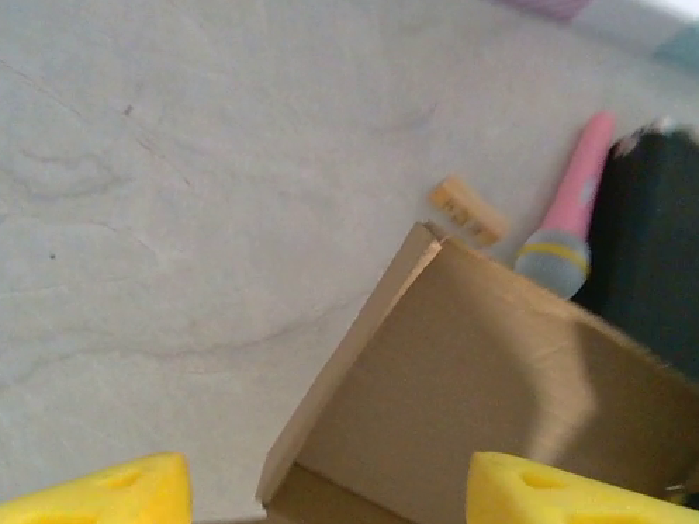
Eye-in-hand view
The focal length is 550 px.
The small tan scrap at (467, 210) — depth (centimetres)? ~40.8 centimetres
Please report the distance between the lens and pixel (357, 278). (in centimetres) ~40.4 centimetres
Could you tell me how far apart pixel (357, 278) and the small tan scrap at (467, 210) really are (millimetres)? ~94 millimetres
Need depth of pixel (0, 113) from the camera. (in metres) ~0.356 metres
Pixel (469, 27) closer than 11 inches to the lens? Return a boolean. false
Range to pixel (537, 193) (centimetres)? ~46.2 centimetres
